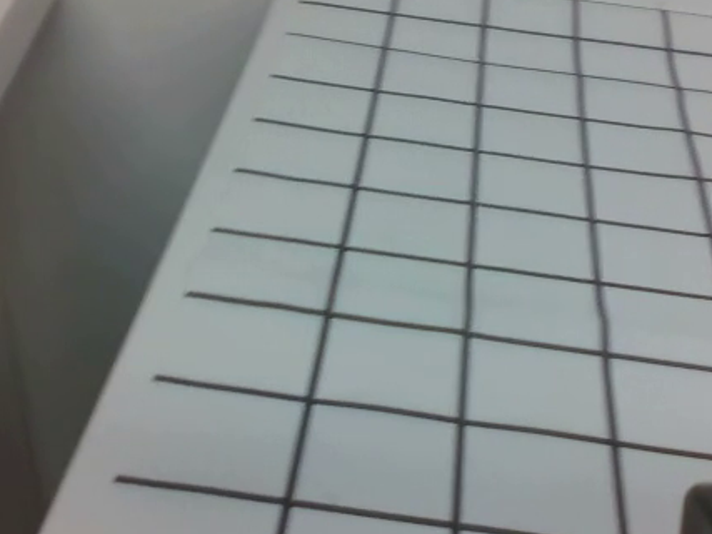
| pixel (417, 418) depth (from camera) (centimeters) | 27.1 |
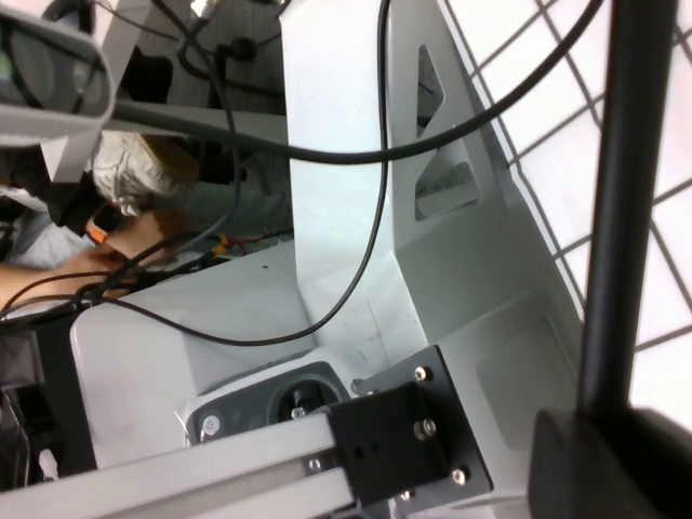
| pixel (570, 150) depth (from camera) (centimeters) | 31.2 |
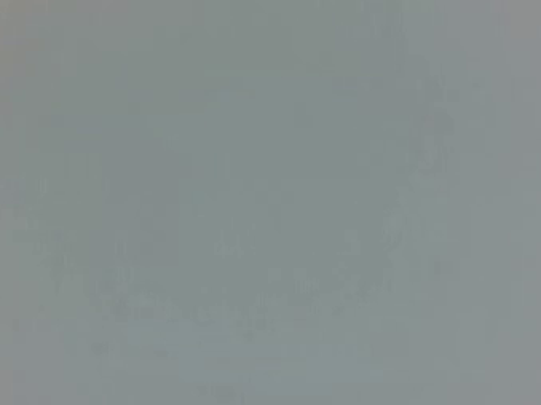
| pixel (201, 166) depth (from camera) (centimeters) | 39.2 |
